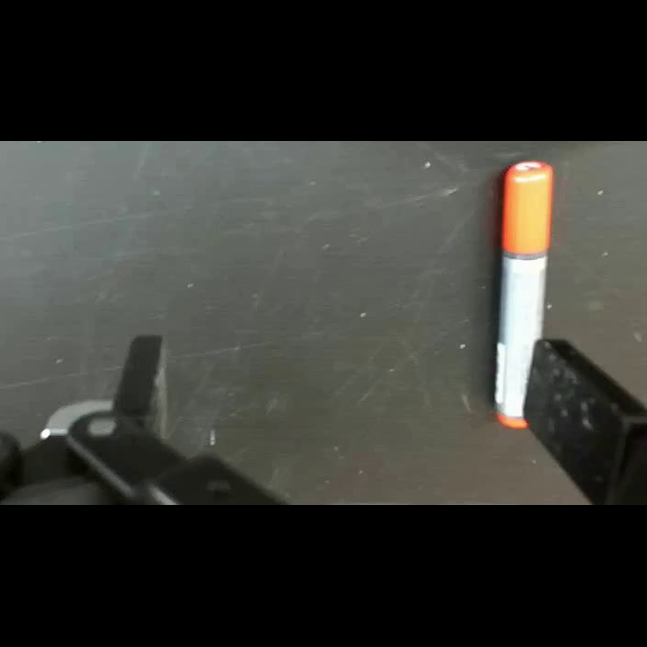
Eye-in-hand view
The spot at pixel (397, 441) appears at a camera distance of 36 cm.
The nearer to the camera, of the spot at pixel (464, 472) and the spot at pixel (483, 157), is the spot at pixel (483, 157).
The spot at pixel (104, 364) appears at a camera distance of 29 cm.
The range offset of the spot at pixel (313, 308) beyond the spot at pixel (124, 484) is 21 cm.
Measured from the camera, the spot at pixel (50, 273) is 26 cm away.
